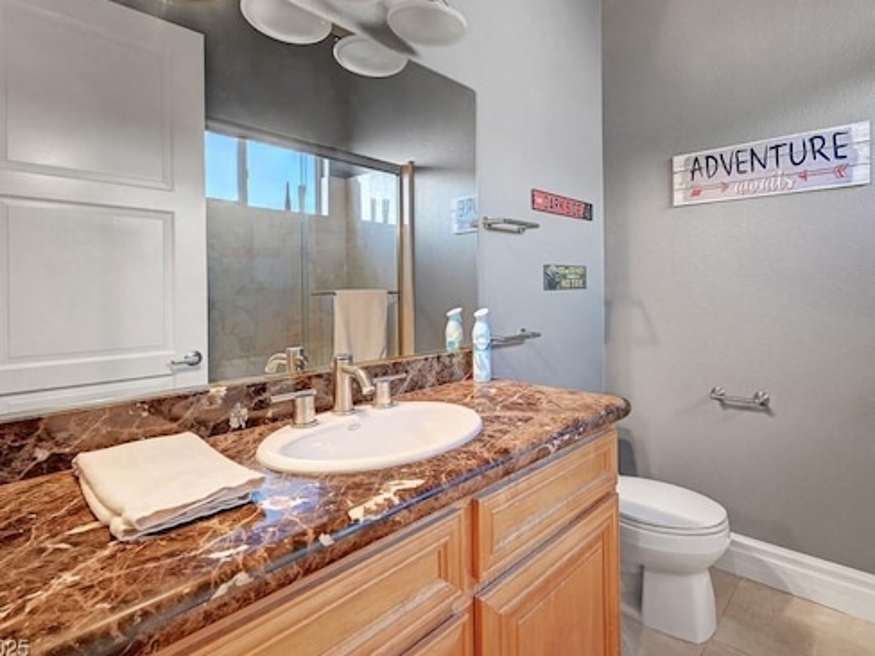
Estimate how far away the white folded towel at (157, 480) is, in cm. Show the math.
Edge pixels: (95, 518), (259, 471)
Physical size ≈ 25.0 cm
Size in pixels = √((259 − 95)² + (518 − 471)²) = 171 px
Focal length ≈ 470 px
Distance from the camera = focal length × physical size ÷ size in pixels = 470 × 25.0 ÷ 171 = 68.7 cm
